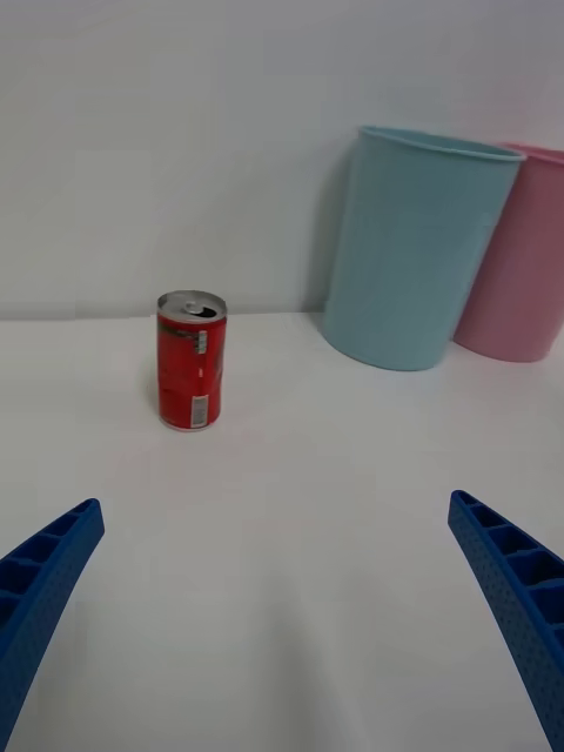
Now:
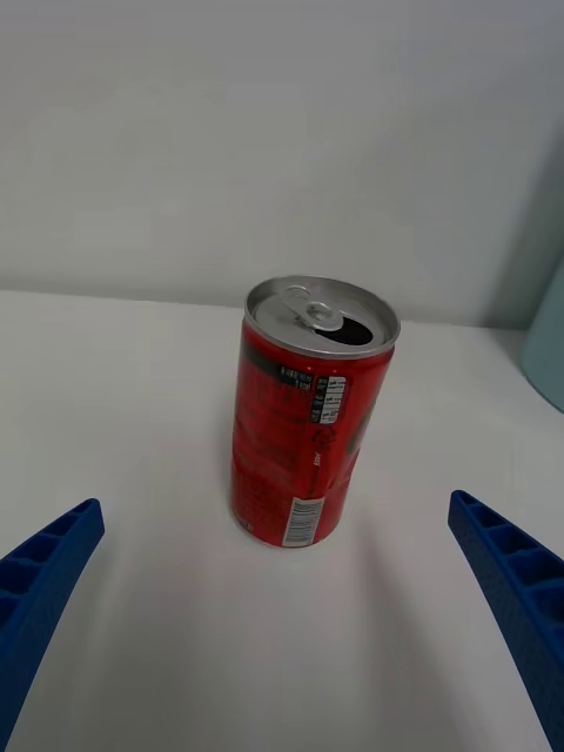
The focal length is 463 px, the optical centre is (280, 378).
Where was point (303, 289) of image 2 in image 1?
[182, 296]
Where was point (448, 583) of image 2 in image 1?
[275, 431]
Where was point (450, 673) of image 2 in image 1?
[275, 459]
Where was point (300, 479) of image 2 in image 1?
[194, 385]
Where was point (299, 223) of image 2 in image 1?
[171, 258]
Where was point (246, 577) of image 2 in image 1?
[175, 443]
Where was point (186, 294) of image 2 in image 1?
[99, 313]
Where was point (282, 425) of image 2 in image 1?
[181, 358]
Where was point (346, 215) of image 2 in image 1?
[201, 251]
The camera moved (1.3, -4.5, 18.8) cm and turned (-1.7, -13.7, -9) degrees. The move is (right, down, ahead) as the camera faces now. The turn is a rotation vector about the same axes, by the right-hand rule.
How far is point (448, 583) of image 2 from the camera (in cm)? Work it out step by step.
Match in image 1: (275, 431)
Lens distortion: small
With the camera's turn undone = (275, 431) rotated by (1.7, 13.7, 9) degrees = (380, 426)
Disparity in y = 426 - 583 = -157 px
Pixels from centre = 426 - 378 = 48 px
Depth = (focal length * move down - pixels from centre * move ahead) / disparity = (463 * (-4.5) - 48 * 18.8) / (-157) = (-2083.5 - 902.4) / (-157) = -2985.9 / (-157) = 19.0 cm
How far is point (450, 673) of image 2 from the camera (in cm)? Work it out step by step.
Match in image 1: (275, 459)
Lens distortion: small
With the camera's turn undone = (275, 459) rotated by (1.7, 13.7, 9) degrees = (375, 454)
Disparity in y = 454 - 673 = -219 px
Pixels from centre = 454 - 378 = 76 px
Depth = (focal length * move down - pixels from centre * move ahead) / disparity = (463 * (-4.5) - 76 * 18.8) / (-219) = (-2083.5 - 1428.8) / (-219) = -3512.3 / (-219) = 16.0 cm
